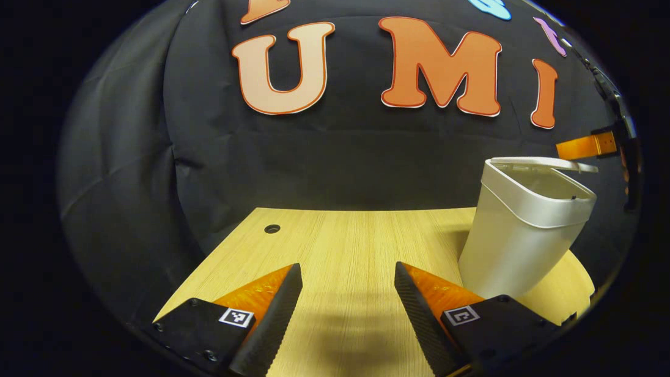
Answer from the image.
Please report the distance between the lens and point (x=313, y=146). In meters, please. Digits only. 0.528
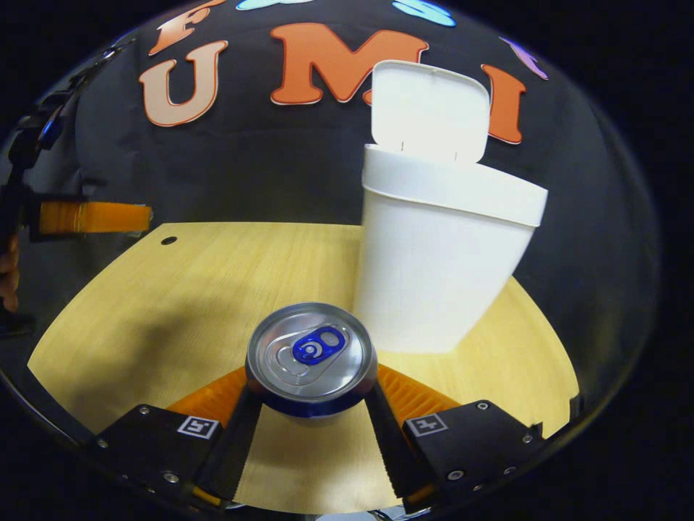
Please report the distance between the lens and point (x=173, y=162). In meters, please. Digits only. 0.480
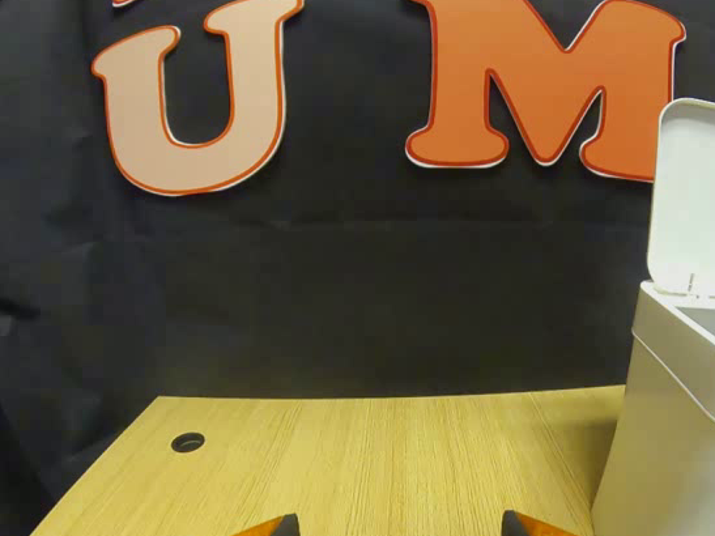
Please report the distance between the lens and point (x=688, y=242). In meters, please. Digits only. 0.284
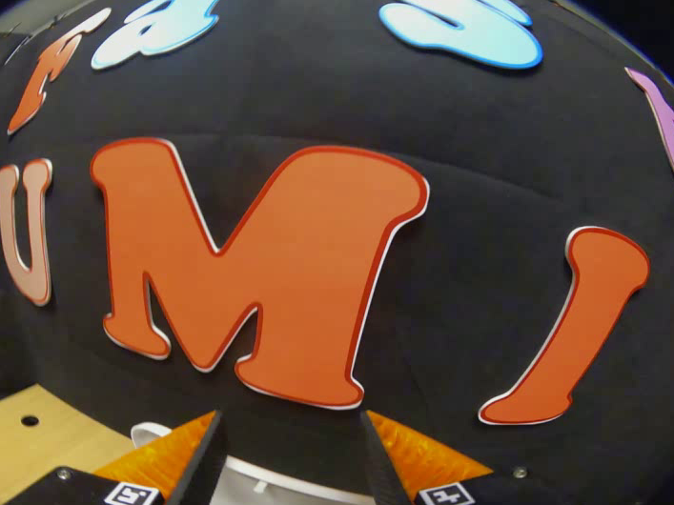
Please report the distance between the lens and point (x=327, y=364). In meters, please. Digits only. 0.287
